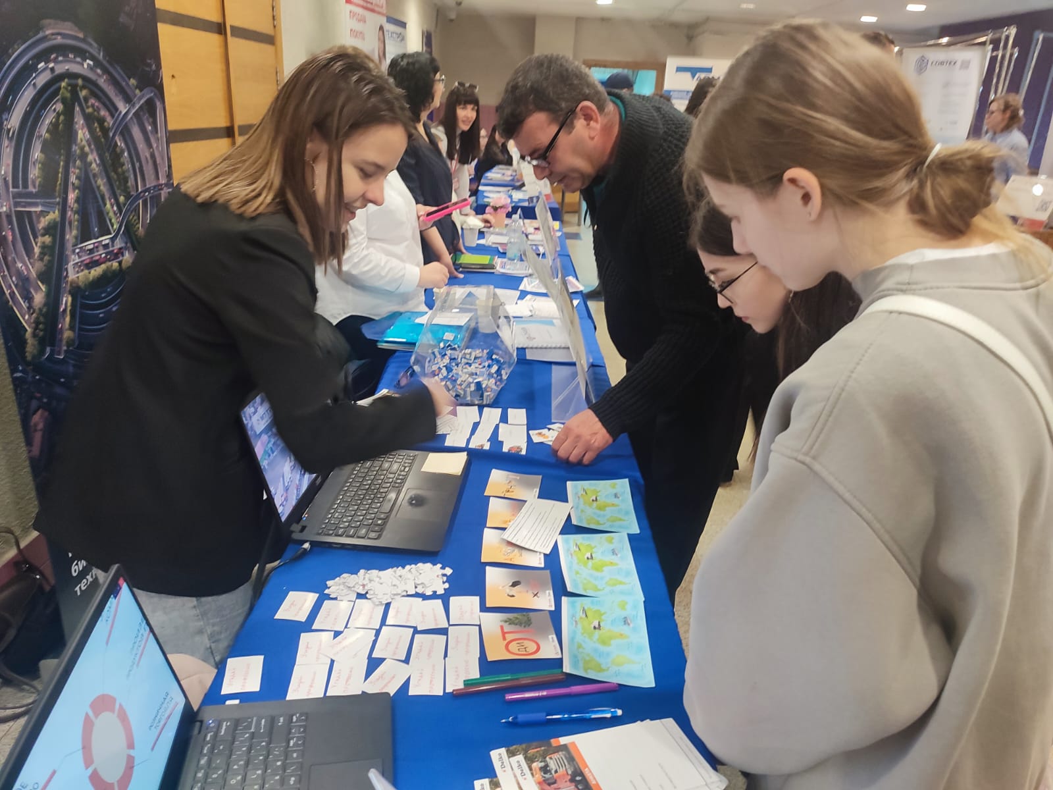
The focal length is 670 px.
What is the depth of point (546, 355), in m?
2.010
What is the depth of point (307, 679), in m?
0.857
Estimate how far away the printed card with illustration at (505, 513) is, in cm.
123.0
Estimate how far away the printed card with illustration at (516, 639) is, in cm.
93.9
